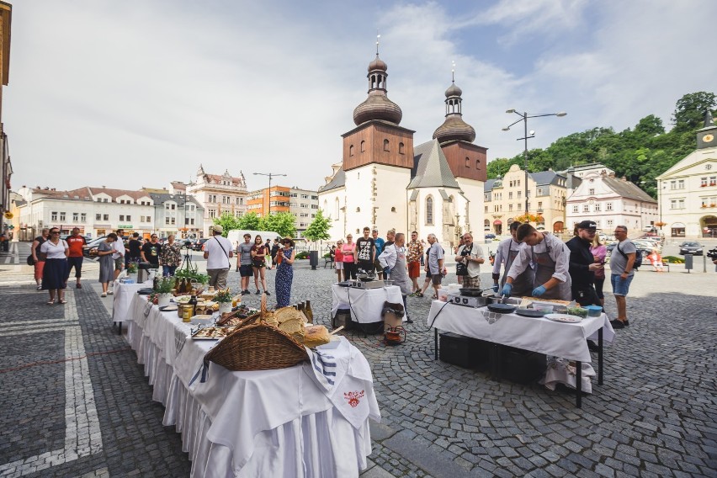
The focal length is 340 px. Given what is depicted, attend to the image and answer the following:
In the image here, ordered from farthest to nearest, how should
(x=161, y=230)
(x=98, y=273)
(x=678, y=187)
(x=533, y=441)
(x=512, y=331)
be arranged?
(x=161, y=230) → (x=678, y=187) → (x=98, y=273) → (x=512, y=331) → (x=533, y=441)

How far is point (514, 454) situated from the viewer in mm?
2832

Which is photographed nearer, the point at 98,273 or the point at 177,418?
the point at 177,418

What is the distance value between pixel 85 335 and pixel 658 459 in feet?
26.2

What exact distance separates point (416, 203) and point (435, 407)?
117 feet

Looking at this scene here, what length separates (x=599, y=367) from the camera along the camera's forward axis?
4051 mm

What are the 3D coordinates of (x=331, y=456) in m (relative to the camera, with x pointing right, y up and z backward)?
(-0.19, -1.47, -2.33)

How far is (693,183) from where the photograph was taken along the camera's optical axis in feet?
169

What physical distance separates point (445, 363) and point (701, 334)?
5166mm

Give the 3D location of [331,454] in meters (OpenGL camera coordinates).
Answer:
(-0.19, -1.46, -2.33)

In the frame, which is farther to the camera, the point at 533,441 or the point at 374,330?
the point at 374,330

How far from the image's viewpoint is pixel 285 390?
7.11 ft

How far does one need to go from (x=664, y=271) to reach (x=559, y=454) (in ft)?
70.6

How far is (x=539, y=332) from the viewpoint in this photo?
3.68 meters

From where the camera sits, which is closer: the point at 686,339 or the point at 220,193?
the point at 686,339

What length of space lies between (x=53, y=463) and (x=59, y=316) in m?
6.24

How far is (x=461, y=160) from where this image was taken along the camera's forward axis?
42.6 m

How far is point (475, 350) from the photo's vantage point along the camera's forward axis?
4738 mm

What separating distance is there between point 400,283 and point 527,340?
4.40 metres

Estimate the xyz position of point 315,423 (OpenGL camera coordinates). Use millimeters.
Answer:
(-289, -1233, -2293)

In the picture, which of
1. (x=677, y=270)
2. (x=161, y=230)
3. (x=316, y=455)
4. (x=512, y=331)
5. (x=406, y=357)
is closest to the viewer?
(x=316, y=455)

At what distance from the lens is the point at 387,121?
125 feet

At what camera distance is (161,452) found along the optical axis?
2.83 m
